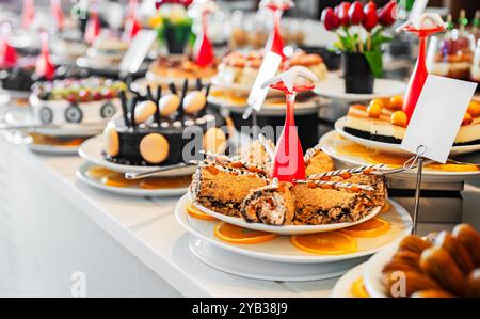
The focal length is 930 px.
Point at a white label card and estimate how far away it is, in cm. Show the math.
Pixel: (437, 116)
Edges: (424, 156), (454, 79)
Size in pixels = sqrt((454 - 424)**2 + (156 - 79)**2) = 83 px
Physical size ~ 11.0 cm
Depth = focal length * physical size / size in pixels = 930 * 11.0 / 83 = 123.3 cm
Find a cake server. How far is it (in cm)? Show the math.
Pixel: (154, 172)
Edges: (125, 177), (189, 164)
Size in pixels = sqrt((189 - 125)**2 + (177 - 164)**2) = 65 px
Physical size ~ 10.0 cm
Depth = focal length * physical size / size in pixels = 930 * 10.0 / 65 = 143.1 cm
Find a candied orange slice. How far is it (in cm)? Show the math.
Pixel: (324, 243)
Edges: (290, 240), (355, 244)
Size in pixels = sqrt((355 - 290)**2 + (244 - 240)**2) = 65 px
Physical size ~ 8.7 cm
Depth = focal length * physical size / size in pixels = 930 * 8.7 / 65 = 124.5 cm
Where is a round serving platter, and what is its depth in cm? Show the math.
Pixel: (284, 242)
Edges: (181, 225), (403, 236)
Size in pixels = sqrt((403 - 181)**2 + (236 - 225)**2) = 222 px
Physical size ~ 29.6 cm
Depth = focal length * physical size / size in pixels = 930 * 29.6 / 222 = 124.0 cm
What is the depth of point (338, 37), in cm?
183.8
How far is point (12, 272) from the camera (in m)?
2.097
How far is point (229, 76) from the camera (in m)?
2.003
